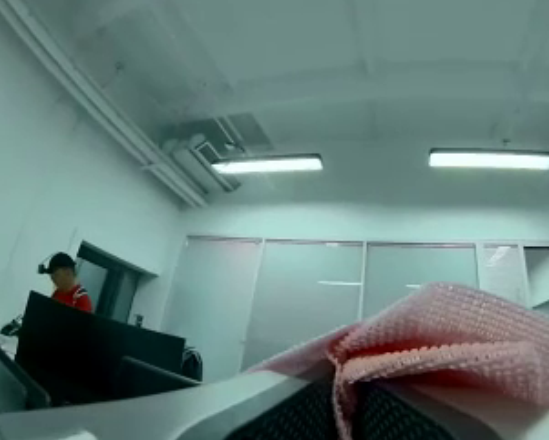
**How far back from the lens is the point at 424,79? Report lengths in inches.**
Maybe 81.8 in.

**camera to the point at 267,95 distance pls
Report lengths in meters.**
2.734 m, roughly.

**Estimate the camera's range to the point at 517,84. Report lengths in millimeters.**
About 1696 mm from the camera.

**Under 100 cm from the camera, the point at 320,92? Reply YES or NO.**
NO

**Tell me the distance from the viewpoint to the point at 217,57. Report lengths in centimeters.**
I'd say 256.6 cm.

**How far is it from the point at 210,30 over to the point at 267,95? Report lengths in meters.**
0.828 m

